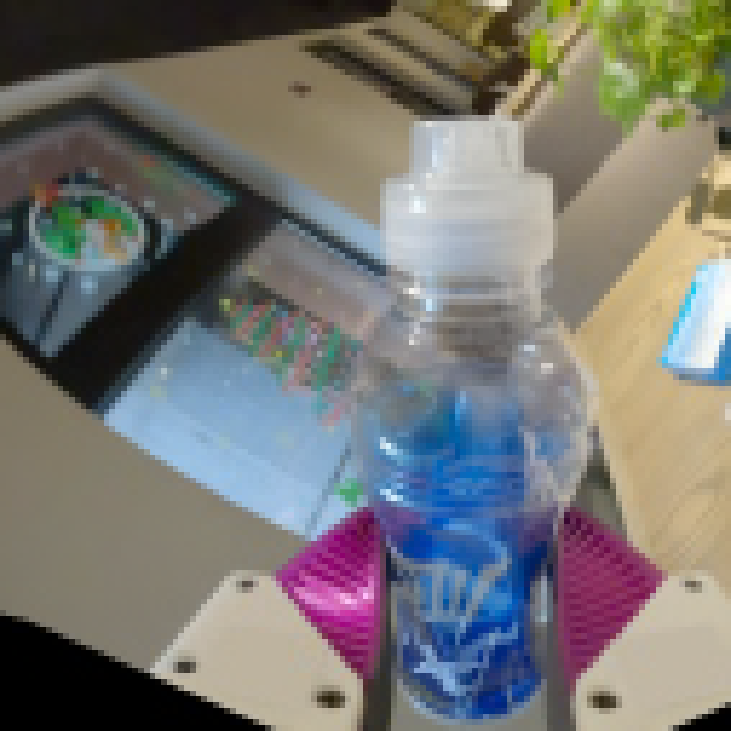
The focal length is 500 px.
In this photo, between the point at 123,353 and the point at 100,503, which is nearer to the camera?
the point at 100,503

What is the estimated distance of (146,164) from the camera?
1537 mm

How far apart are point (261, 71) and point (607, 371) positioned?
2.66 metres

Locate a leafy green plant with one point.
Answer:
[670, 14]

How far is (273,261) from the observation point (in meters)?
1.56

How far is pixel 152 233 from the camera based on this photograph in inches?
52.77

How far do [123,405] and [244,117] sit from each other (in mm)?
1452

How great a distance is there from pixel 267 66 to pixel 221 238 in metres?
1.69

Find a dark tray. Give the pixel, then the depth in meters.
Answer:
(89, 244), 1.169 meters

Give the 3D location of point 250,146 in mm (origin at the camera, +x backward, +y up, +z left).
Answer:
(-1743, 798, 468)

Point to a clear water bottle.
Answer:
(469, 446)

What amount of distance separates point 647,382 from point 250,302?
1132mm

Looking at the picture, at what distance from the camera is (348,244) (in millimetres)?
1808

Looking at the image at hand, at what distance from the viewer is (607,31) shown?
322 millimetres

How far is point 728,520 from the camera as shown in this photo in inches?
10.36

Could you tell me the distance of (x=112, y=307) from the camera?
1.09 meters

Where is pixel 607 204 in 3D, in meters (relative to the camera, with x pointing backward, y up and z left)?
(-1.092, 0.396, -0.588)

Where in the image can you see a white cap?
[469,198]

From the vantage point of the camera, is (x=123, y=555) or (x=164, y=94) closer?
(x=123, y=555)

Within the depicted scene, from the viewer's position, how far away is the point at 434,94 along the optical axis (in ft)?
13.46

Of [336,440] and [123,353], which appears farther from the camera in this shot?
[336,440]
